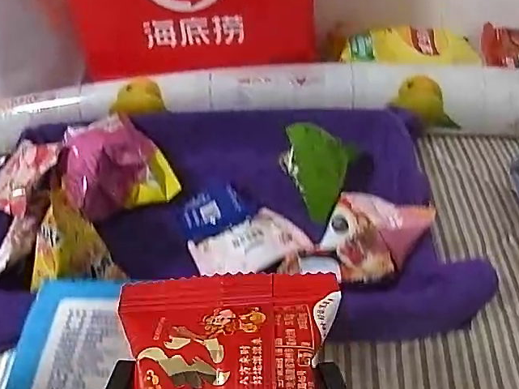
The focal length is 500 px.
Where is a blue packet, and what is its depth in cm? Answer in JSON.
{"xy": [214, 211], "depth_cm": 34.8}
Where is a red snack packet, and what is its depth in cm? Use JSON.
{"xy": [227, 349], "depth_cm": 10.5}
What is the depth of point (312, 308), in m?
0.114
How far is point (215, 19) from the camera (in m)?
0.419
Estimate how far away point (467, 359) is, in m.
0.276
